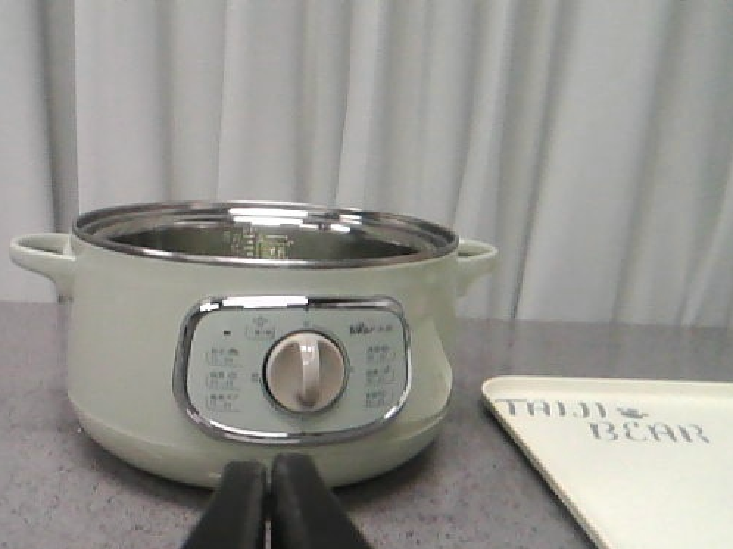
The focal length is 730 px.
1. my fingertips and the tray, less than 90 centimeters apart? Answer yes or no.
Yes
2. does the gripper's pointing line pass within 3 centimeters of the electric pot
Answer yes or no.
No
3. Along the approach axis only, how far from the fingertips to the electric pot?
22.2 centimeters
